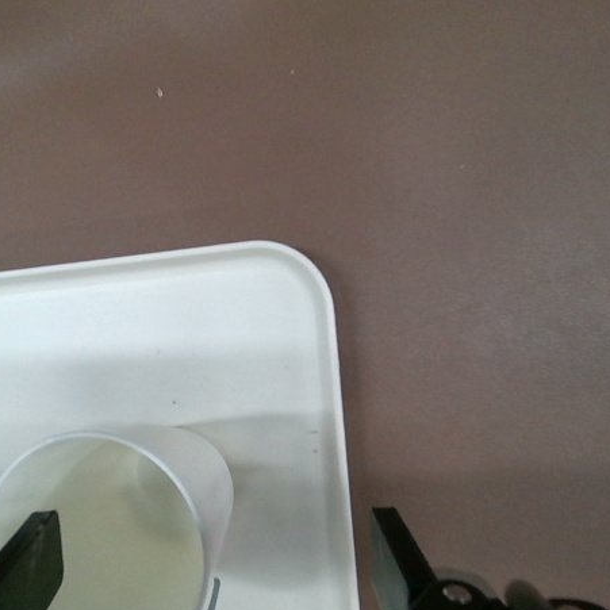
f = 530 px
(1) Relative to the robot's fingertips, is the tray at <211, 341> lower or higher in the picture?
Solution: higher
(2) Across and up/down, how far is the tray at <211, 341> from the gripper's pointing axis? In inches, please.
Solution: 0.2 inches to the left, 1.7 inches up
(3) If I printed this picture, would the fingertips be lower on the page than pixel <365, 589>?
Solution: no
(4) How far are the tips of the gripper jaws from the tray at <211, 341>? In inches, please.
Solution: 3.7 inches
